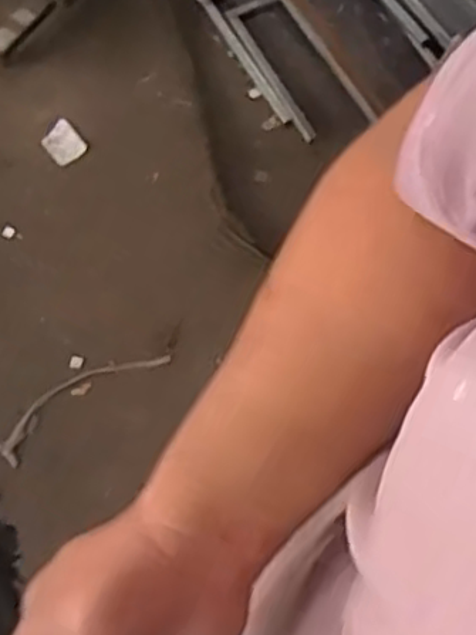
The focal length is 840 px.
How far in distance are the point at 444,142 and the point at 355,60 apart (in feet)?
4.91

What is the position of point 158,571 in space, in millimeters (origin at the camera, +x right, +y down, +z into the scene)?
(-35, 110, 365)

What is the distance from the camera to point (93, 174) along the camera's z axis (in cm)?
165.0

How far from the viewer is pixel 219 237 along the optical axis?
5.291 ft

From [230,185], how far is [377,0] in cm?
53.4

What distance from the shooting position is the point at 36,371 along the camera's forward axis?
148.5 centimetres

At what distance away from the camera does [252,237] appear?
159.4 centimetres

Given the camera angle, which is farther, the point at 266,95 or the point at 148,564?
the point at 266,95

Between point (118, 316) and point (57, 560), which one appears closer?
point (57, 560)

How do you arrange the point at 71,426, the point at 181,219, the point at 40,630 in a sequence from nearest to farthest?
the point at 40,630 → the point at 71,426 → the point at 181,219

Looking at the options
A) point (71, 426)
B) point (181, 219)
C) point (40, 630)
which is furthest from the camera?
point (181, 219)

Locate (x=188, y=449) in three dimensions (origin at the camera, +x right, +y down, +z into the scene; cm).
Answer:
(-2.3, 5.9, 37.7)

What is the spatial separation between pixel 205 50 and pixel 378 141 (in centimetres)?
144.7

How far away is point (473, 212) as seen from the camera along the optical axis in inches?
14.10

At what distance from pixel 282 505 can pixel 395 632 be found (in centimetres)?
9.7

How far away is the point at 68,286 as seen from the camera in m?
1.55

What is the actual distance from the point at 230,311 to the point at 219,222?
18.2 centimetres

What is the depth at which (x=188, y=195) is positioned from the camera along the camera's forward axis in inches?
65.19

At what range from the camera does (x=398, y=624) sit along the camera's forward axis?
293 millimetres

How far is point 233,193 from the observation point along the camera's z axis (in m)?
1.65

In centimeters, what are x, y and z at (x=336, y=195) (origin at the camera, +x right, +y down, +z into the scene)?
(4.7, -5.9, 41.0)

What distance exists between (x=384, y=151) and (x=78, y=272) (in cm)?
121.5
